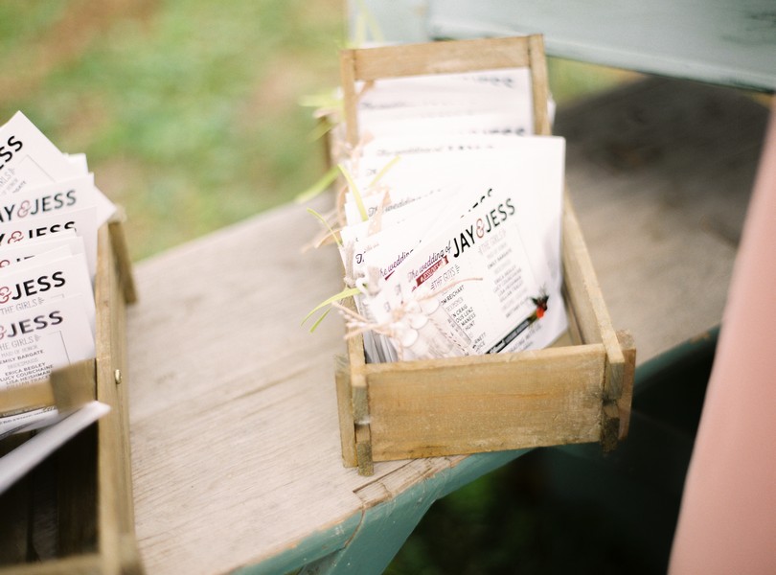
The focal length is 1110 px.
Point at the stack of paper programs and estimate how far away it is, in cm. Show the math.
Position in the image: (451, 218)
Endpoints: (448, 75), (457, 354)
Size in the image = sqrt((457 - 448)^2 + (354 - 75)^2) = 279 px
Physical size: about 20.8 cm
Depth = focal length * physical size / size in the image = 1110 * 20.8 / 279 = 82.8 cm
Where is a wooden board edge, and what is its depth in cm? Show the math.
Position in the image: (588, 300)
Endpoints: (565, 193), (617, 398)
Size in the image = sqrt((617 - 565)^2 + (398 - 193)^2) = 211 px
Physical size: about 15.7 cm
Depth = focal length * physical size / size in the image = 1110 * 15.7 / 211 = 82.6 cm
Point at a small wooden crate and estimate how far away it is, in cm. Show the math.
Position in the image: (492, 380)
Endpoints: (458, 43), (496, 449)
Size in the image = sqrt((496 - 458)^2 + (449 - 43)^2) = 408 px
Physical size: about 28.7 cm
Depth = focal length * physical size / size in the image = 1110 * 28.7 / 408 = 78.1 cm
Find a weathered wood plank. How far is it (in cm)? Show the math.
Position in the image: (487, 402)
Endpoints: (372, 415), (602, 390)
Size in the image = sqrt((602 - 372)^2 + (415 - 390)^2) = 231 px
Physical size: about 16.1 cm
Depth = focal length * physical size / size in the image = 1110 * 16.1 / 231 = 77.4 cm
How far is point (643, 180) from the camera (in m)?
1.10
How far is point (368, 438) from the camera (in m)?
0.79
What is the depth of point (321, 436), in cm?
84.4
